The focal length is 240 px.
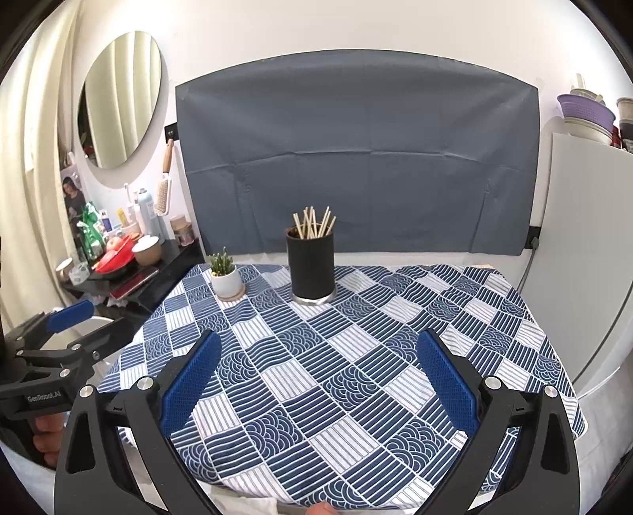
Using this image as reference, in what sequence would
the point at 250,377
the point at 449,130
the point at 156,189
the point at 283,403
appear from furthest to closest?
the point at 156,189 → the point at 449,130 → the point at 250,377 → the point at 283,403

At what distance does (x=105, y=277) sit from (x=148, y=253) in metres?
0.201

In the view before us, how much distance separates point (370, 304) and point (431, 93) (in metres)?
0.590

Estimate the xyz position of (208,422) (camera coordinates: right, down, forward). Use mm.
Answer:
(-172, 256, 304)

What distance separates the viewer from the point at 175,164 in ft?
2.215

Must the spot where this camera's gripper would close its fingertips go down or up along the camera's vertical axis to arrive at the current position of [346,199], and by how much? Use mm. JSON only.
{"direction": "up", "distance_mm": 220}

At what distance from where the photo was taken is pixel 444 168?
23.00 inches

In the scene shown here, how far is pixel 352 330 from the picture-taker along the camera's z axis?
1.590 ft

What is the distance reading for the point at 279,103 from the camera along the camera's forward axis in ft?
1.827

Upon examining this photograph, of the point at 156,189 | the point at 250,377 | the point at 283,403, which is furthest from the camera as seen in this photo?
the point at 156,189

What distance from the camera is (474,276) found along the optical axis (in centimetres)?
59.1

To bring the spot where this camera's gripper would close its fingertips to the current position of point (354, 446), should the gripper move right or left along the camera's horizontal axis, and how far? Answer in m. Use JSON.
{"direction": "right", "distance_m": 0.054}

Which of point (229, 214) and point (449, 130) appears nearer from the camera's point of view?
point (449, 130)

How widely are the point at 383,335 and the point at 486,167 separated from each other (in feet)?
1.901

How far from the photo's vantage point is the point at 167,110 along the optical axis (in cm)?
57.8

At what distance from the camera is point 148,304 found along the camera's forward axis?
55.6cm

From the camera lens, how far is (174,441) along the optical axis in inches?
10.27

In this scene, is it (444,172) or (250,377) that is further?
(444,172)

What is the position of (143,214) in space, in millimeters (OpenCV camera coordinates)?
(-635, -183, 725)

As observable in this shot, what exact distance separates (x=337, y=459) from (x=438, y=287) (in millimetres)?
489

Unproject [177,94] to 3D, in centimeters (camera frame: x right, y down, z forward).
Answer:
(-44.7, -54.8, 54.9)

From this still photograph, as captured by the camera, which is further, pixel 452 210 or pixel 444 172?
pixel 452 210

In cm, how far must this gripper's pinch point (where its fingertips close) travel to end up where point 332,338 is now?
35.8

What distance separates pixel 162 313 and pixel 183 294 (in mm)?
93

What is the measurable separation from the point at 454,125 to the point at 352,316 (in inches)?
23.09

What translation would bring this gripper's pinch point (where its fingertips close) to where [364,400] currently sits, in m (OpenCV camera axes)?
(0.077, 0.181, 0.211)

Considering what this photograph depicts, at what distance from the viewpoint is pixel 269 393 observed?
36.0cm
